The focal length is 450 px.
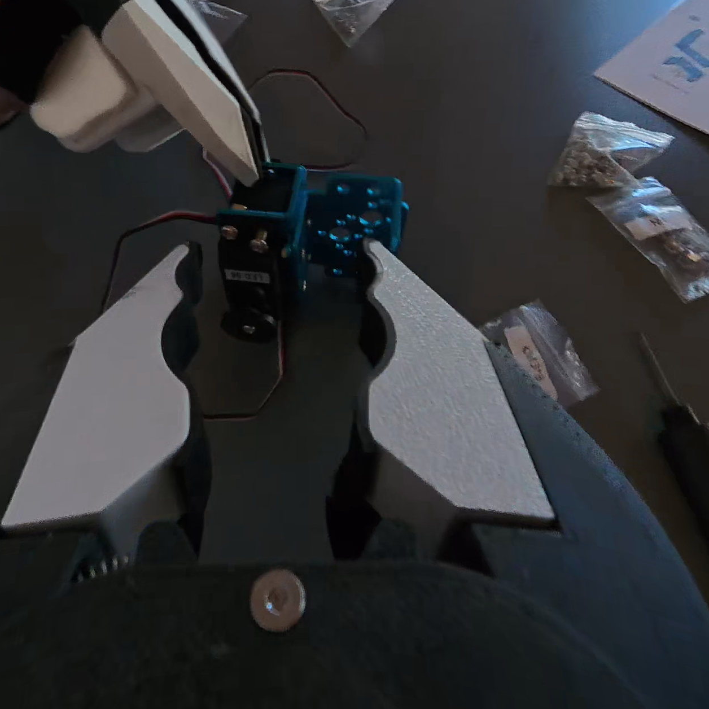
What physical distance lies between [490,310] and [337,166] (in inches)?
3.90

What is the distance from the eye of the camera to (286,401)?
177 millimetres

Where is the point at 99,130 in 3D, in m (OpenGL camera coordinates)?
(-0.089, 0.078, -0.137)

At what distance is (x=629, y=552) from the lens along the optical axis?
6.9 cm

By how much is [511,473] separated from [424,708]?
3.4 centimetres

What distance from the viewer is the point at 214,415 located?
17.1 cm

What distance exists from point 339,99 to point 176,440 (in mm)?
223

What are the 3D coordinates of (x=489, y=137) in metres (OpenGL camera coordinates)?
(0.068, 0.115, -0.236)

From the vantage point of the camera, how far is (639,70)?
26.7cm

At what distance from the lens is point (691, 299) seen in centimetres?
21.6

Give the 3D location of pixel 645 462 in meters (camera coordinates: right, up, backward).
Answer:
(0.101, -0.035, -0.190)

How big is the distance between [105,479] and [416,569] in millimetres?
44

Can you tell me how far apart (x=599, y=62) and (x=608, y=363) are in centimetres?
18.9

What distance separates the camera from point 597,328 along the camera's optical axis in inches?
8.13

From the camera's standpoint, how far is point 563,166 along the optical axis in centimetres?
23.2

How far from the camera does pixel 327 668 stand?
5.1 cm

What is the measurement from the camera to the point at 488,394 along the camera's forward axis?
87 millimetres
